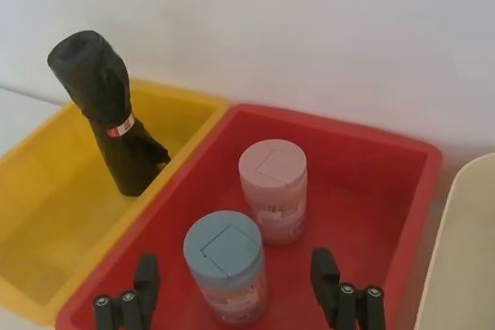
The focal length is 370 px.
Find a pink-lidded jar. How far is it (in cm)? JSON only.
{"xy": [272, 190], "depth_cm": 25.5}
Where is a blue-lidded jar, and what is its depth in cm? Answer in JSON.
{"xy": [224, 260], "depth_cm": 21.7}
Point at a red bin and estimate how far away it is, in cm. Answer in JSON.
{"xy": [359, 237], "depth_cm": 30.2}
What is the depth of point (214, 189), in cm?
33.6
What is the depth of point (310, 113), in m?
0.33
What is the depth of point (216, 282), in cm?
21.6
